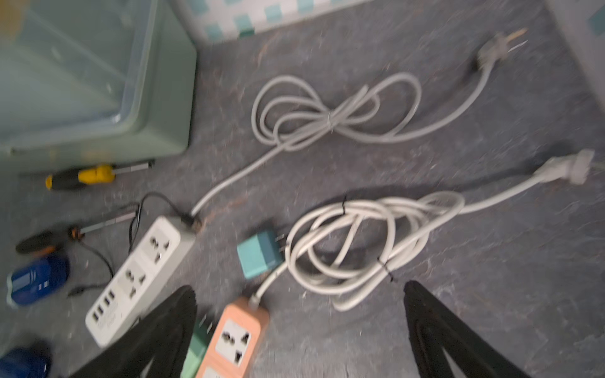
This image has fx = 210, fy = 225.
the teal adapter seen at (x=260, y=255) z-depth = 0.256 metres.
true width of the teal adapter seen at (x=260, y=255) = 0.052 metres.
